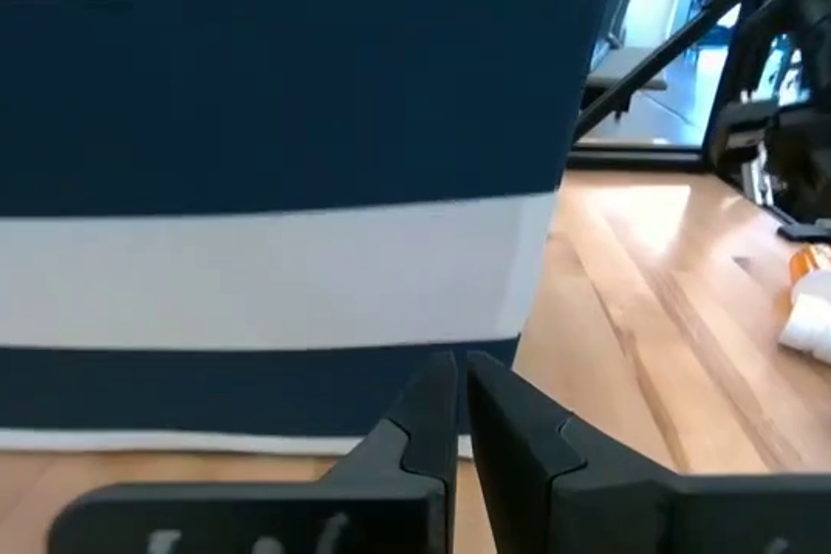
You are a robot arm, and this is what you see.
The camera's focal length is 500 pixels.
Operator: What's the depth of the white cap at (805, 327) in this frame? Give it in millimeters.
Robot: 326mm.
